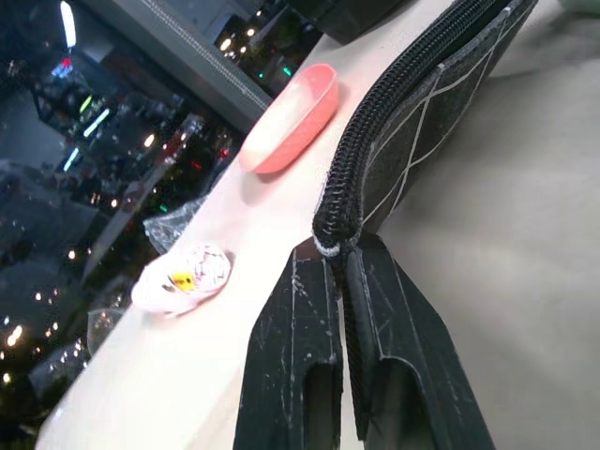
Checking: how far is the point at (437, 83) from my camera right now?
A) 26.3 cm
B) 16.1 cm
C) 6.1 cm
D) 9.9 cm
D
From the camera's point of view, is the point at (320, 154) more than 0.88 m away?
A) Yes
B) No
B
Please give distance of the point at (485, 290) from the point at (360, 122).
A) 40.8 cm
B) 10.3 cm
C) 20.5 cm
B
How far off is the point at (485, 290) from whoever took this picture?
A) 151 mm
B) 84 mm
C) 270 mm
A
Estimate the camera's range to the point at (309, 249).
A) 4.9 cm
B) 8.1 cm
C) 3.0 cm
B
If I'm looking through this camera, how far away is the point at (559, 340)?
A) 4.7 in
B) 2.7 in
A
